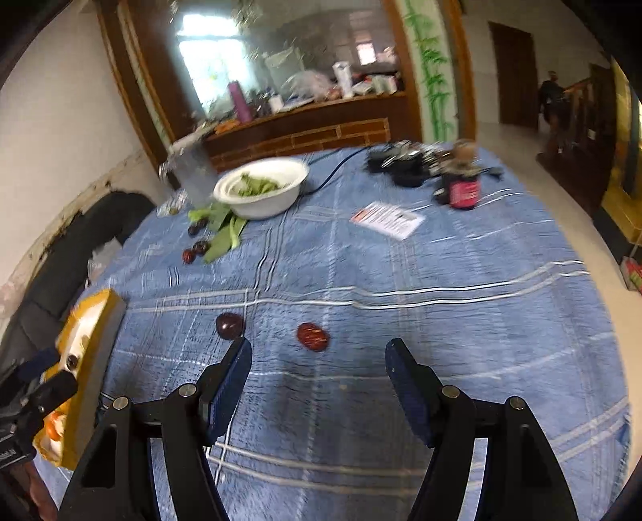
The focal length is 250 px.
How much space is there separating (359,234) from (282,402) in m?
0.203

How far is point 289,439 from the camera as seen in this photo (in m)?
0.148

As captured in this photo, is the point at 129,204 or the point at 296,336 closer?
the point at 296,336

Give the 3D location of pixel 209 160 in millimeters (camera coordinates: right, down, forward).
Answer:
(-211, -227, 412)

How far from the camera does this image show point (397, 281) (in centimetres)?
22.5

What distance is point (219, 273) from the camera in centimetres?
30.1

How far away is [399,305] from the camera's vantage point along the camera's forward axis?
206 millimetres

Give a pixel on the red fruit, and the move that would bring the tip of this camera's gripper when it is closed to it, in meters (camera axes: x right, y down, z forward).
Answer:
(312, 337), offset (-0.005, 0.012, 0.062)

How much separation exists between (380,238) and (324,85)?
875 millimetres

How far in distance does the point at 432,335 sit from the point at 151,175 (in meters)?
1.902

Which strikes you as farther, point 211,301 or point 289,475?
point 211,301

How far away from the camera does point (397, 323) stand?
0.195 m

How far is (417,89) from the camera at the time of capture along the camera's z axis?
2.288 ft

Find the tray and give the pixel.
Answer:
[100, 317]

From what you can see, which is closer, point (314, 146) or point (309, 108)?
point (309, 108)

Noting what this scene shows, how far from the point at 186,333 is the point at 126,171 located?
5.401 ft

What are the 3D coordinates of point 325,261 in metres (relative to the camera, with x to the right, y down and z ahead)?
(0.010, -0.016, 0.267)

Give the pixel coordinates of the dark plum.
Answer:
[230,326]

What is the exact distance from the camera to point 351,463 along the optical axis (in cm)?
12.5

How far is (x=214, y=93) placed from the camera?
1015mm
